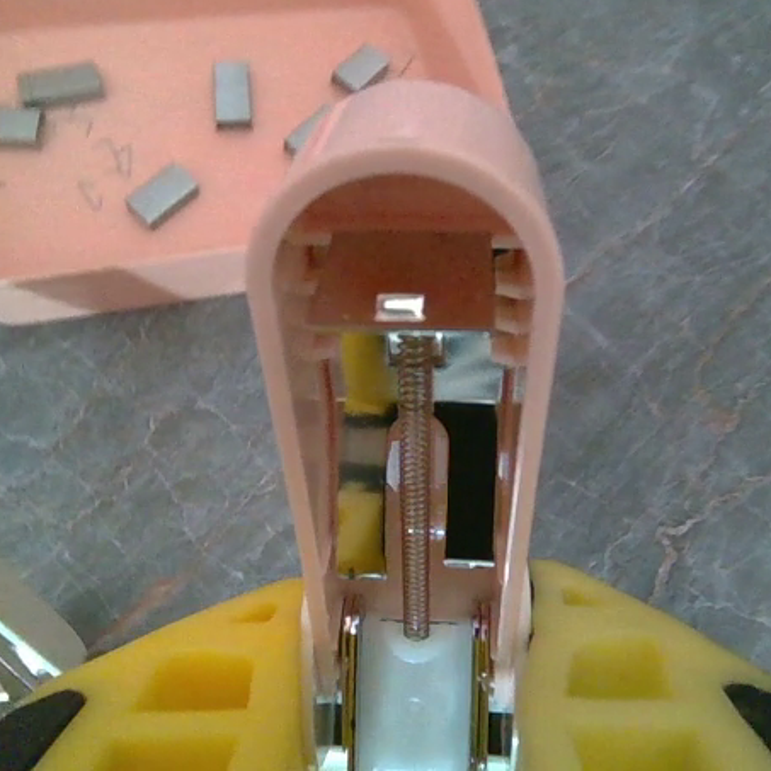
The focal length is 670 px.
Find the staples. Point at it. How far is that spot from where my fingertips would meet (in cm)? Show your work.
Where the fingertips would meet: at (420, 611), depth: about 9.4 cm
Staples: at (60, 82), depth: about 23.4 cm
Forward = object depth - fingertip depth = 23.4 - 9.4 = 14.0 cm
Right of the fingertips: about -12.5 cm
Down from the fingertips: about -13.4 cm
Straight-line distance = sqrt(forward^2 + right^2 + down^2) = sqrt(14.0^2 + (-12.5)^2 + (-13.4)^2) = 23.1 cm
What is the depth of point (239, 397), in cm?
21.4
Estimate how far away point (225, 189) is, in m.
0.234
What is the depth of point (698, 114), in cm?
27.5
